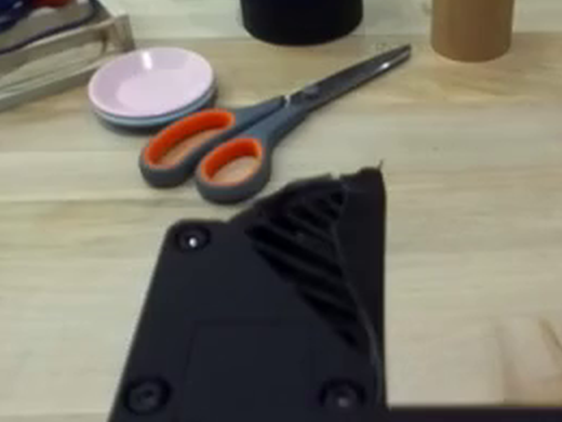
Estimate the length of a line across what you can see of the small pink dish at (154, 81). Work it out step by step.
Real span ≈ 7.9 cm
Edges: (89, 82), (210, 82)
Span in pixels = 210 - 89 = 121 px
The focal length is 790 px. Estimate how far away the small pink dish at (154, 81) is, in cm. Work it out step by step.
Depth = focal length · real span / span in pixels = 790 · 7.9 / 121 = 51.6 cm
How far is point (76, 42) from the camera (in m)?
0.54
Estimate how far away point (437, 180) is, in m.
0.46
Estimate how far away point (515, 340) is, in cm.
36.4
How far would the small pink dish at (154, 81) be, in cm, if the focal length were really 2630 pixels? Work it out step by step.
Depth = focal length · real span / span in pixels = 2630 · 7.9 / 121 = 171.7 cm
